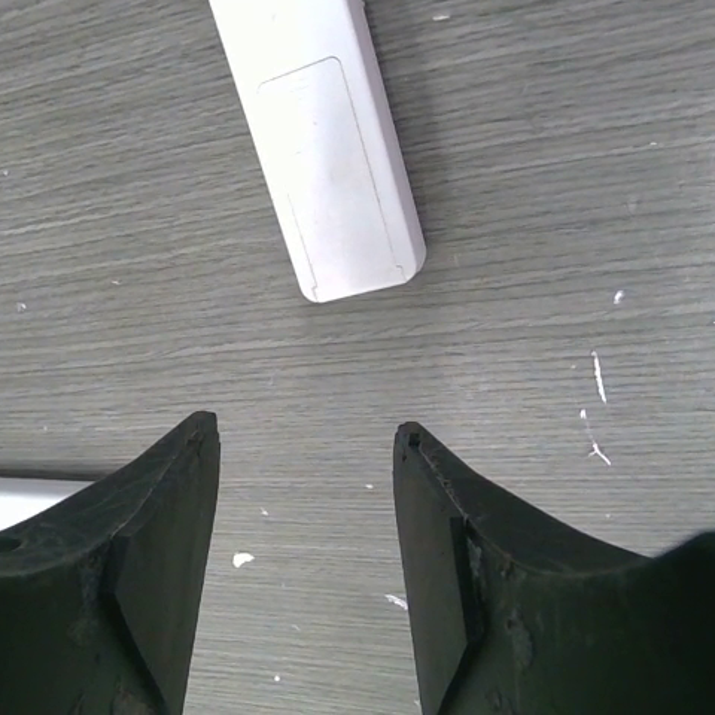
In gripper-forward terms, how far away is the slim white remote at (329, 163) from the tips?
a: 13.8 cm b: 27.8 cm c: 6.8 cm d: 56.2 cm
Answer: c
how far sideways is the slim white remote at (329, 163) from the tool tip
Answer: 0.6 cm right
